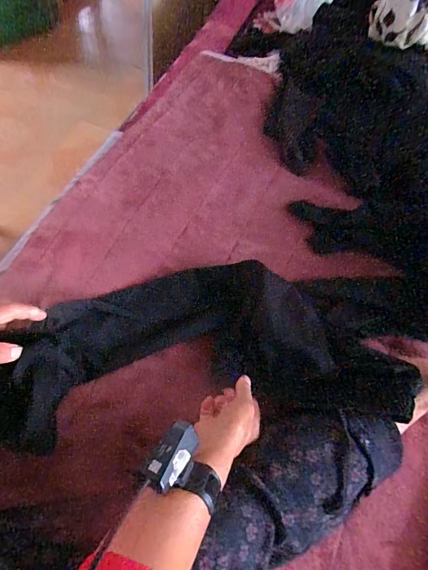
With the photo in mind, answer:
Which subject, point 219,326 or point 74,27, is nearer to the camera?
point 219,326

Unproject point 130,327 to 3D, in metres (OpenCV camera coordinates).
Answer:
(-0.138, 0.070, 0.574)

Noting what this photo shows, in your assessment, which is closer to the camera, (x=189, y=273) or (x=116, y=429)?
(x=116, y=429)

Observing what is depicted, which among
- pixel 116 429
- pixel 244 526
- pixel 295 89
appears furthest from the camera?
pixel 295 89

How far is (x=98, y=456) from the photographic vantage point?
18.42 inches

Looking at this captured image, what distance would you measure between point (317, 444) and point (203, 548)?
19.5cm

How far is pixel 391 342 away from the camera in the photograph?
2.007 ft

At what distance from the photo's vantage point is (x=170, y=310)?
597 millimetres

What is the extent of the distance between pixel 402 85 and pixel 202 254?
1.865 feet

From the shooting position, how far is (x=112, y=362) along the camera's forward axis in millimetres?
548

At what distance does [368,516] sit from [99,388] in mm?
411

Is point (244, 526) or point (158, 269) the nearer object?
point (244, 526)

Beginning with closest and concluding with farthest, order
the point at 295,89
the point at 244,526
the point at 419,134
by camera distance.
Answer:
the point at 244,526 < the point at 419,134 < the point at 295,89

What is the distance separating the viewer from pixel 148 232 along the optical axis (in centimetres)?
67.3

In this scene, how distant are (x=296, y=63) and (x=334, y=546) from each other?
0.963 meters

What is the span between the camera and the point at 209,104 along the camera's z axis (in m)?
0.863

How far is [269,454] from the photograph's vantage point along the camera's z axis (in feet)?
1.525

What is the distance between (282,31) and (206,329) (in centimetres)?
98.4

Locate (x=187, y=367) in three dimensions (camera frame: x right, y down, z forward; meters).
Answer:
(-0.045, 0.129, 0.564)

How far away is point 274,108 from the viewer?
2.994ft

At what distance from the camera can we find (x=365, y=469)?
1.599 ft

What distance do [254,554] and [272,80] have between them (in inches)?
37.48

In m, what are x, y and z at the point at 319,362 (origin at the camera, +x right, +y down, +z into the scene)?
(0.150, 0.115, 0.560)
